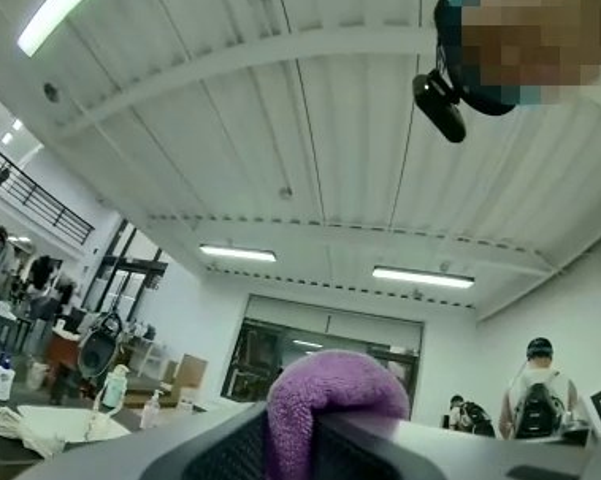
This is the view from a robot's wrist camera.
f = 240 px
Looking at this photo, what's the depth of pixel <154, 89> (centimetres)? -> The camera sees pixel <154, 89> at a depth of 148.3 centimetres.
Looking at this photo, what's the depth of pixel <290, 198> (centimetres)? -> The camera sees pixel <290, 198> at a depth of 259.3 centimetres.
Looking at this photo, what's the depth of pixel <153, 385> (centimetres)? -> The camera sees pixel <153, 385> at a depth of 328.0 centimetres.
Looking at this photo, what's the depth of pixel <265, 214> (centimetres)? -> The camera sees pixel <265, 214> at a depth of 293.2 centimetres.
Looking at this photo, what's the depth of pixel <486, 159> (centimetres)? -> The camera sees pixel <486, 159> at a depth of 164.9 centimetres.
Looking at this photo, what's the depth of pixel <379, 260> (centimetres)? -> The camera sees pixel <379, 260> at a depth of 327.5 centimetres.
